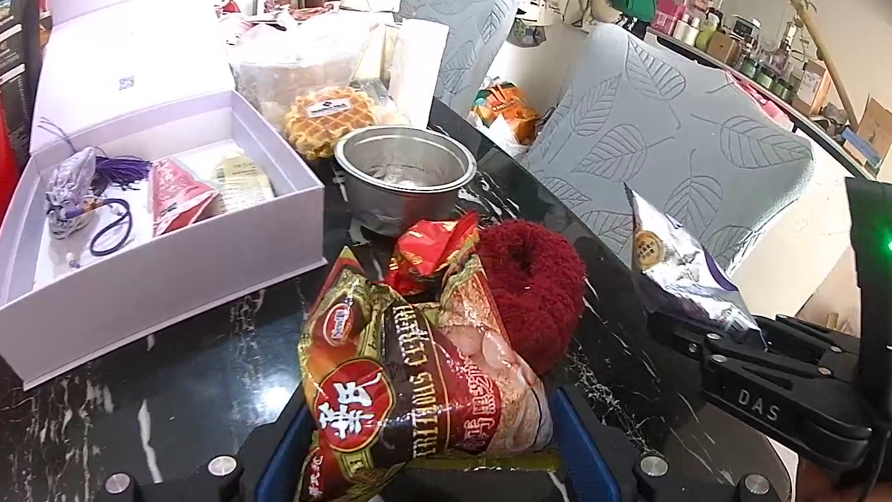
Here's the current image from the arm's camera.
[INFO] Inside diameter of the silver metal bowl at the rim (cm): 9
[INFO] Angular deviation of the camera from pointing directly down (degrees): 52
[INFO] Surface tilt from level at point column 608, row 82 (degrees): 70
